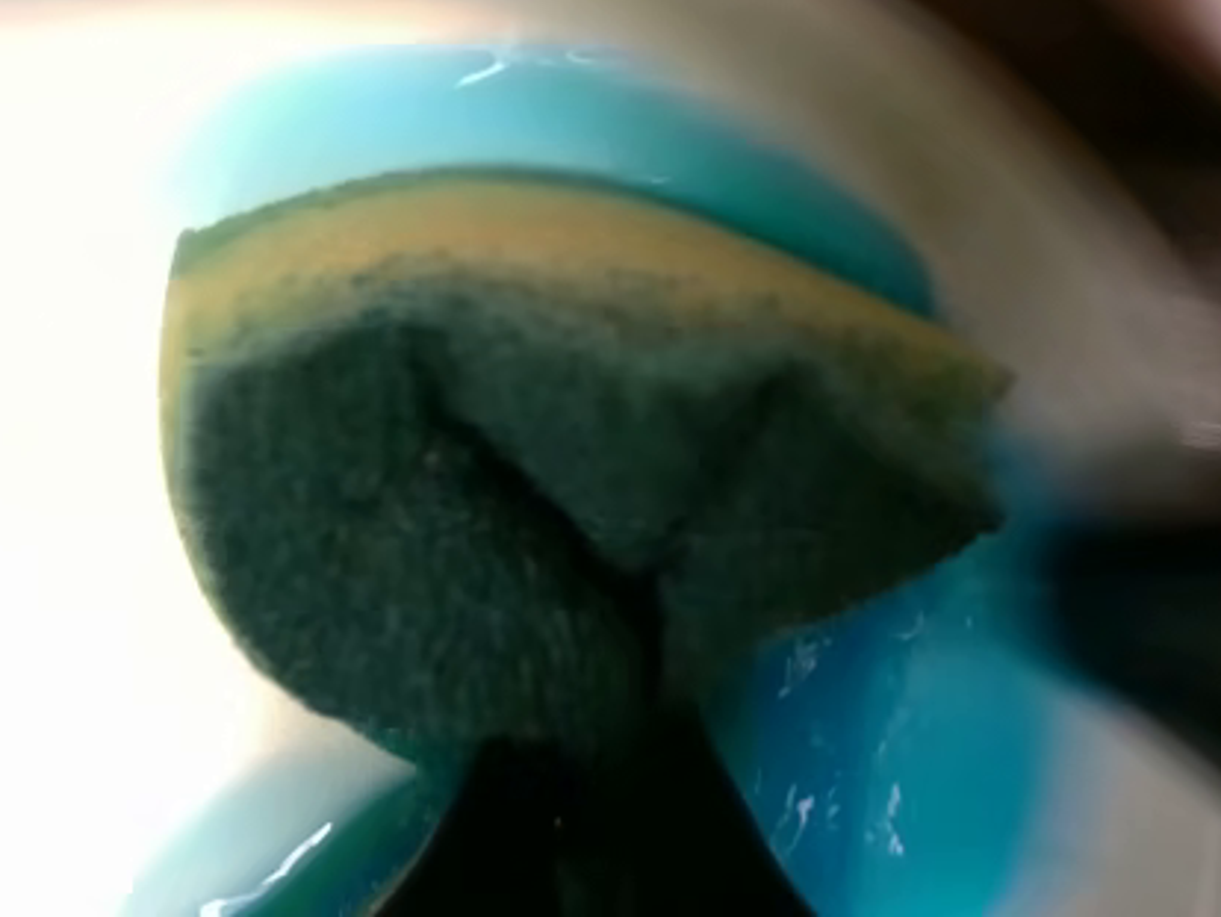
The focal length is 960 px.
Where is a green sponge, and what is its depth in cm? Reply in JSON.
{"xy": [567, 443], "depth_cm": 9.2}
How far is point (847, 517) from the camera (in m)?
0.101
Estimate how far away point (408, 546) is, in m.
0.090
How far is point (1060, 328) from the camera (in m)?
0.106
